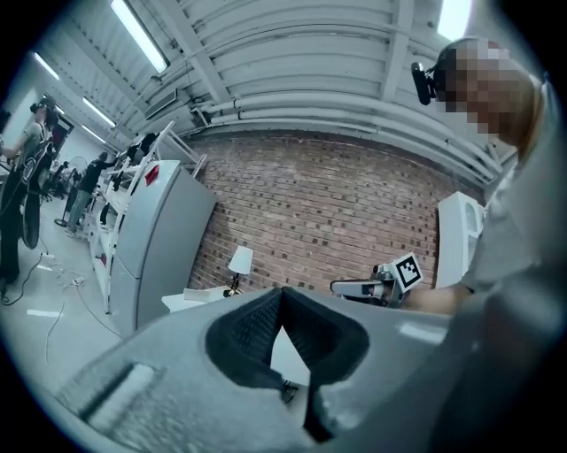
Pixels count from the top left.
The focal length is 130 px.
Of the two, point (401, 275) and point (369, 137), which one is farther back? point (369, 137)
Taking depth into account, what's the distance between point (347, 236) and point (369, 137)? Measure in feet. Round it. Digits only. 4
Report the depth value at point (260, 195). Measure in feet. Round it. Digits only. 4
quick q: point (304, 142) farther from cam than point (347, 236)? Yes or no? yes
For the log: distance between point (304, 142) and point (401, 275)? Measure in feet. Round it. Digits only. 5
